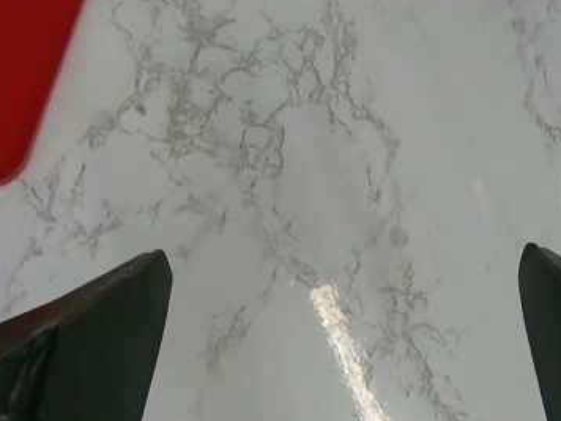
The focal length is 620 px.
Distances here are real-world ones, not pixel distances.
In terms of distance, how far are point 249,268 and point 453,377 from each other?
0.478ft

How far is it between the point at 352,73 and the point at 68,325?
0.34 meters

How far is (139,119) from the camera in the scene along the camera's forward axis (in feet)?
1.23

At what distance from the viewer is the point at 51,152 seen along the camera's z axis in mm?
361

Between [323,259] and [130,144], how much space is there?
134mm

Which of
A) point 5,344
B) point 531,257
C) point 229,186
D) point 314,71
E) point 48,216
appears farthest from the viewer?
point 314,71

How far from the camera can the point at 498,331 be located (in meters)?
0.40

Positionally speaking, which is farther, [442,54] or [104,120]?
[442,54]

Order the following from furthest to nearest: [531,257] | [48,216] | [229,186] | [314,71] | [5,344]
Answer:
[314,71] > [229,186] > [48,216] > [531,257] > [5,344]

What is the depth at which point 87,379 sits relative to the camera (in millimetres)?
108

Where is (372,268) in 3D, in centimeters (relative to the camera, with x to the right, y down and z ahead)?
(5.8, 3.6, 38.6)

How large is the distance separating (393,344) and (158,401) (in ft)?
0.46

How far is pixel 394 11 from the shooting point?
0.42 meters

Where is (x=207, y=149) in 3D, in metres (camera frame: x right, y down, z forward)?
(-0.043, -0.037, 0.380)

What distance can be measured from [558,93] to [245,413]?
0.32m

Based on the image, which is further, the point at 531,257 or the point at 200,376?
the point at 200,376

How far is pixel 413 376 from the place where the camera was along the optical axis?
379 millimetres

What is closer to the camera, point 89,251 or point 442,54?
point 89,251

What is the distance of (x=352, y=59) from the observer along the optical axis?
1.346ft

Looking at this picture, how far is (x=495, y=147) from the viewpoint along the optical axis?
0.42 meters

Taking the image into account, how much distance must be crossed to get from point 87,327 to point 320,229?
0.28 metres

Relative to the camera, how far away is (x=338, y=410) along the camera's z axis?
0.37 metres

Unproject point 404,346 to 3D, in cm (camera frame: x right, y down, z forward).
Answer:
(7.7, 8.4, 38.1)
